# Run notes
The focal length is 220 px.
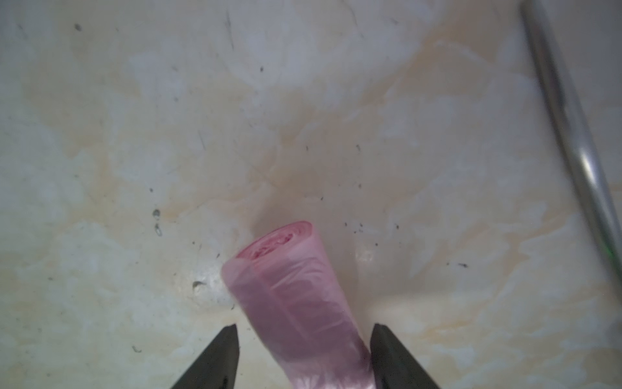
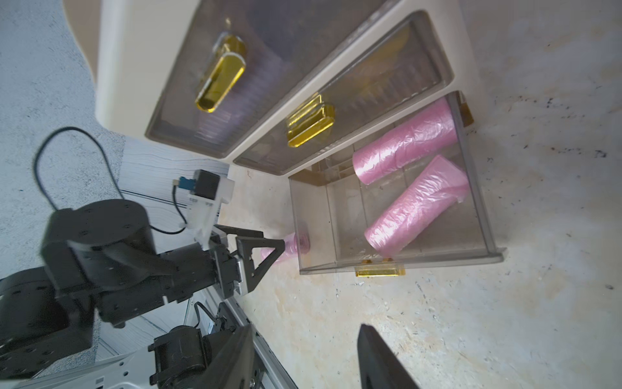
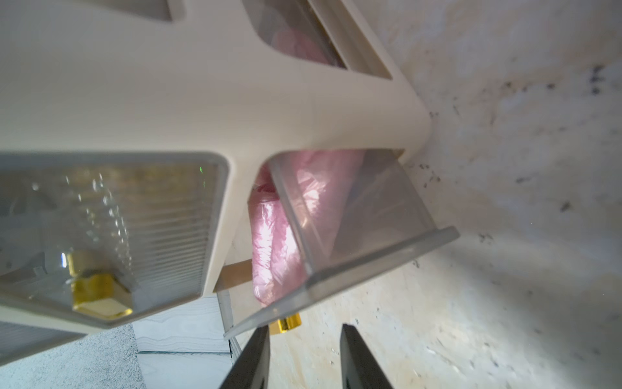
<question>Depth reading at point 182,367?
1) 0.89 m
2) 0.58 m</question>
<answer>2) 0.58 m</answer>
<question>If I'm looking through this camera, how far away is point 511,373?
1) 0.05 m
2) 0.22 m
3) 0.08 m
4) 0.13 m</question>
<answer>3) 0.08 m</answer>
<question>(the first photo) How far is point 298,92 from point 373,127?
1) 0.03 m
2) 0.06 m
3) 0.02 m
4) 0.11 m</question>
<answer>1) 0.03 m</answer>
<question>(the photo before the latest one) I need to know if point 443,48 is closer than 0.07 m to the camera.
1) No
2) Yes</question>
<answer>1) No</answer>
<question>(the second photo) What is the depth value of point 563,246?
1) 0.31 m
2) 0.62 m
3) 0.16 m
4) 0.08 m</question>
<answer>3) 0.16 m</answer>
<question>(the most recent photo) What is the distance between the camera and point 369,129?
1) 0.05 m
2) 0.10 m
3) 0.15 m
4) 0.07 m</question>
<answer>4) 0.07 m</answer>
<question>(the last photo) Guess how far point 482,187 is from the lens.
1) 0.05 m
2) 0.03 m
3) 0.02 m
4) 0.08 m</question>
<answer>4) 0.08 m</answer>
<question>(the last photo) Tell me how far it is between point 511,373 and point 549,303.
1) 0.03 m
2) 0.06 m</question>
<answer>1) 0.03 m</answer>
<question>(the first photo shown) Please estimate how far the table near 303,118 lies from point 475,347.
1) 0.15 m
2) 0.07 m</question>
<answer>1) 0.15 m</answer>
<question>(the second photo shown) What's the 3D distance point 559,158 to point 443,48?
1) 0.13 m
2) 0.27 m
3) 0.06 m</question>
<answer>1) 0.13 m</answer>
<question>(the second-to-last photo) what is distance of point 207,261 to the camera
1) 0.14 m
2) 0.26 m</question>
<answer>2) 0.26 m</answer>
